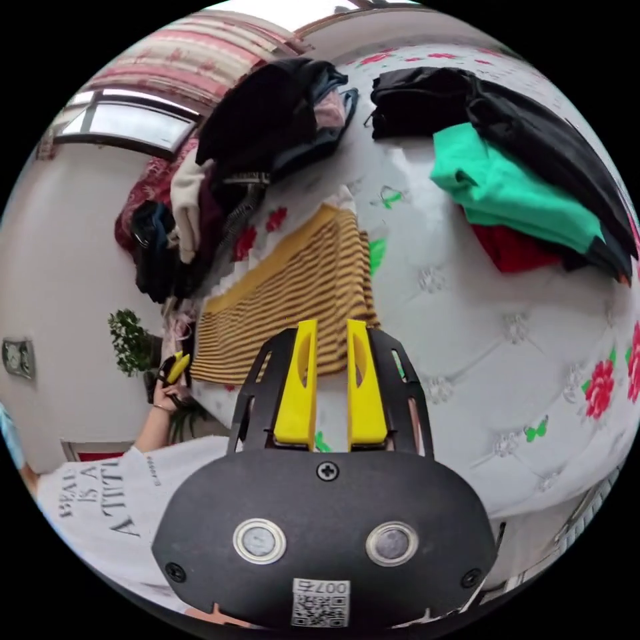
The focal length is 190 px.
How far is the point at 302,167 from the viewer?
338 millimetres

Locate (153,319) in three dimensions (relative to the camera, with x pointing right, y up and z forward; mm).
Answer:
(-1080, 43, 954)

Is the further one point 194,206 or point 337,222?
point 194,206

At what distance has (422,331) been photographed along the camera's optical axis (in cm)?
17.6

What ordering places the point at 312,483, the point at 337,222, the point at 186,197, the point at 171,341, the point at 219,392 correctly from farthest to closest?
the point at 171,341 → the point at 219,392 → the point at 186,197 → the point at 337,222 → the point at 312,483

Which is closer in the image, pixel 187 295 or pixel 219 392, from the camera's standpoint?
pixel 219 392

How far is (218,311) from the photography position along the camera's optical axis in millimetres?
465

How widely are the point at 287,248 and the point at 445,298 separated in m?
0.257

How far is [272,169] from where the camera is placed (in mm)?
265

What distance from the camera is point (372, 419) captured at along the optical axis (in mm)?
63

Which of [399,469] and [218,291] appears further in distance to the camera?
[218,291]

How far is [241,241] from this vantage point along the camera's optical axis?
0.457 metres

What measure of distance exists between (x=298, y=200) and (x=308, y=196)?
27 millimetres

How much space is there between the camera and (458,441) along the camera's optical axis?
13.5cm

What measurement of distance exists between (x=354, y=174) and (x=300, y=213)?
0.123 m

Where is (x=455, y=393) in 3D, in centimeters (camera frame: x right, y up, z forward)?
(13.5, -6.5, 14.7)

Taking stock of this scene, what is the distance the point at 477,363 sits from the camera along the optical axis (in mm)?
138

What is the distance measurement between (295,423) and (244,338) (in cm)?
32.1

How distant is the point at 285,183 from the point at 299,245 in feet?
0.766

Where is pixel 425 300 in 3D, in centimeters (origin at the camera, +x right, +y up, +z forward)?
(11.2, 2.7, 17.6)

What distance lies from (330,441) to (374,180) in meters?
0.381

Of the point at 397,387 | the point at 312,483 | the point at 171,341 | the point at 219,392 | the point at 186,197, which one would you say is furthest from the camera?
the point at 171,341

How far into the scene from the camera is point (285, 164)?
0.328 metres
